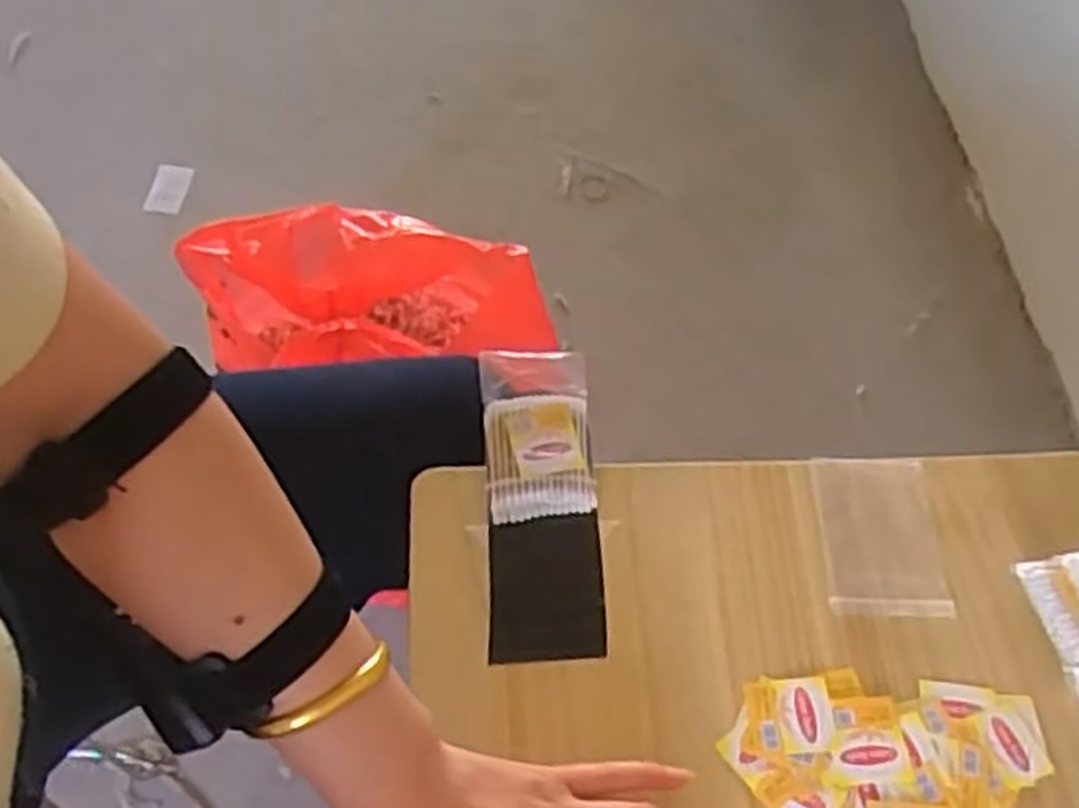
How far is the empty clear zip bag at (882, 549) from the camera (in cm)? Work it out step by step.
Endpoints: (882, 460), (882, 618)
True size: about 9.1 cm
Size in pixels = 618 - 460 = 158 px
Focal length: about 1000 px
Depth = focal length * true size / size in pixels = 1000 * 9.1 / 158 = 57.6 cm
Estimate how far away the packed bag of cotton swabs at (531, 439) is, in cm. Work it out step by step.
Endpoints: (528, 353), (544, 518)
True size: about 9.9 cm
Size in pixels = sqrt((544 - 528)^2 + (518 - 353)^2) = 166 px
Depth = focal length * true size / size in pixels = 1000 * 9.9 / 166 = 59.6 cm
